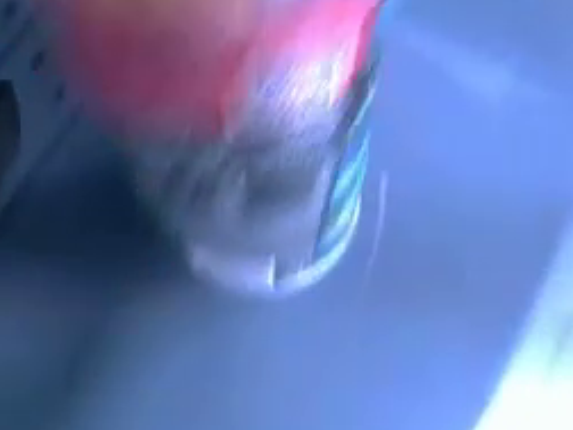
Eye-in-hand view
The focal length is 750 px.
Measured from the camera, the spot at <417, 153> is 24.9 cm away.
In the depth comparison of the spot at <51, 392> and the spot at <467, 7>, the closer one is the spot at <51, 392>.
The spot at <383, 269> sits 23.7 cm from the camera.
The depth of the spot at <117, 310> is 23.1 cm.
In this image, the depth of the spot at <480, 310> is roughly 23.5 cm.
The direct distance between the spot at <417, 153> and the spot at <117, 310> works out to 10.9 cm.
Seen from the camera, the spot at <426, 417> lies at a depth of 22.6 cm.
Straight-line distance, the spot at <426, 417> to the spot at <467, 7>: 14.1 cm.
